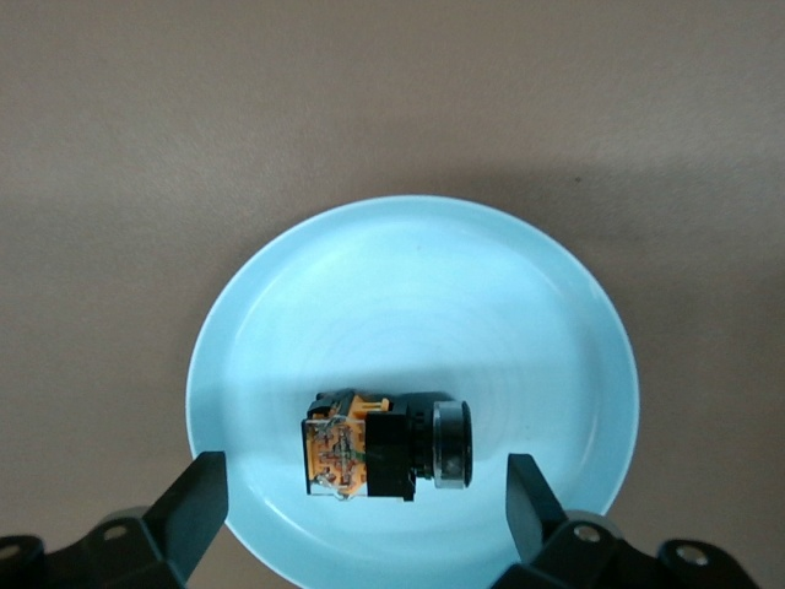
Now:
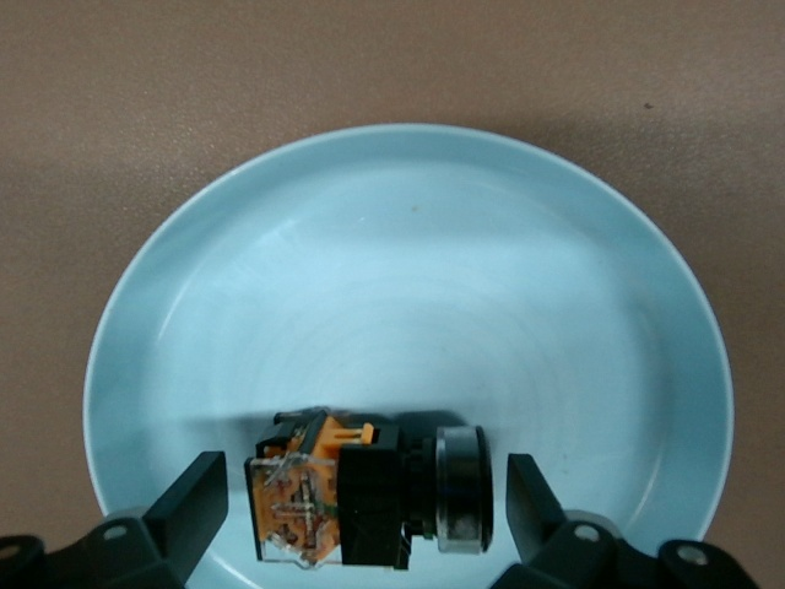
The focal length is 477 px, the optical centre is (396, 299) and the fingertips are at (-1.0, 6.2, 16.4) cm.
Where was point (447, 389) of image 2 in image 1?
[440, 374]
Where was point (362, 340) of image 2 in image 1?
[380, 339]
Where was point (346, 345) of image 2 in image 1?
[369, 342]
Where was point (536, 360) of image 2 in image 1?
[505, 355]
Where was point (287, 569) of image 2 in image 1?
[328, 501]
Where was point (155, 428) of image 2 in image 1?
[231, 397]
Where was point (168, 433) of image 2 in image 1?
[240, 402]
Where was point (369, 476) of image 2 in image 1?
[387, 433]
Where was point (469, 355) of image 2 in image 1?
[456, 350]
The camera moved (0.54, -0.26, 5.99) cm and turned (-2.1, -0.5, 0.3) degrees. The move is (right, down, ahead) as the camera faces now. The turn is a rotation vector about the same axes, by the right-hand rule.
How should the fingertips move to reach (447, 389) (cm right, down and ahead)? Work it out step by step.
Match in image 1: (440, 374)
Lens distortion: small
With the camera's turn undone = (440, 374) rotated by (2.1, 0.5, -0.3) degrees = (444, 356)
Parallax in y = 356 - 389 = -33 px
Pixels from centre = 356 - 299 = 57 px
Depth = (focal length * move down - pixels from centre * move ahead) / parallax = (477 * (-0.26) - 57 * 5.99) / (-33) = (-124.02 - 341.43) / (-33) = -465.45 / (-33) = 14.1 cm
Right of the camera = (x - centre x) * depth / focal length = (447 - 396) * 14.1 / 477 = 1.5 cm
Down from the camera = (y - centre y) * depth / focal length = (389 - 299) * 14.1 / 477 = 2.7 cm
From the fingertips = (right, down, depth) - fingertips = (1.5, 2.7, 14.1) - (-1.0, 6.2, 16.4) = (2.5, -3.5, -2.3) cm
Between the fingers? no
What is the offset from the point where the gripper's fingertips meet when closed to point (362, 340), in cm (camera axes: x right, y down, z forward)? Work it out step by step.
Match in image 1: (380, 339)
Lens distortion: small
With the camera's turn undone = (380, 339) rotated by (2.1, 0.5, -0.3) degrees = (384, 322)
Parallax in x = 384 - 362 = 22 px
Pixels from centre = 384 - 396 = -12 px
Depth = (focal length * move right - pixels from centre * move ahead) / parallax = (477 * 0.54 - (-12) * 5.99) / 22 = (257.58 - (-71.88)) / 22 = 329.46 / 22 = 15.0 cm
Right of the camera = (x - centre x) * depth / focal length = (362 - 396) * 15.0 / 477 = -1.1 cm
Down from the camera = (y - centre y) * depth / focal length = (340 - 299) * 15.0 / 477 = 1.3 cm
From the fingertips = (right, down, depth) - fingertips = (-1.1, 1.3, 15.0) - (-1.0, 6.2, 16.4) = (-0.1, -4.9, -1.4) cm
Between the fingers? no
